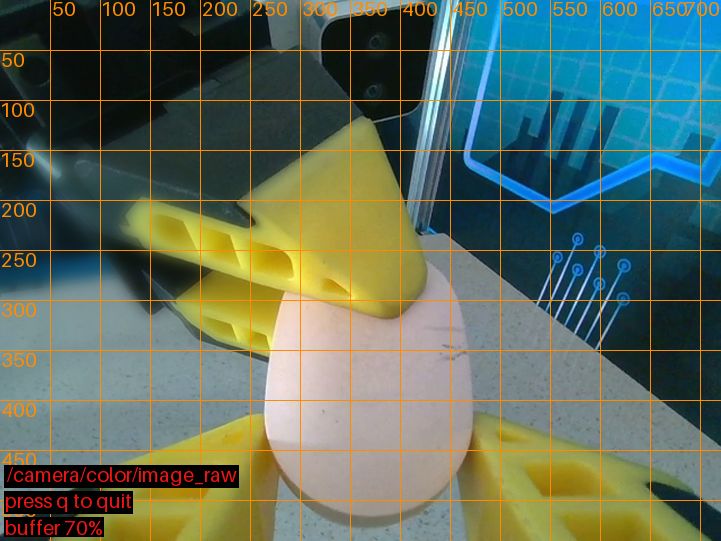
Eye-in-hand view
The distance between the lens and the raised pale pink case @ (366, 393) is 8.3 centimeters.
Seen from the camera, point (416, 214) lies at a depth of 88.8 centimeters.
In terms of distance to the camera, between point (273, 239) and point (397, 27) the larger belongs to point (397, 27).
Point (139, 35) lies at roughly 10.4 centimeters from the camera.
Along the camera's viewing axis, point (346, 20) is 13.4 centimeters out.
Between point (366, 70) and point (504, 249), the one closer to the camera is point (366, 70).
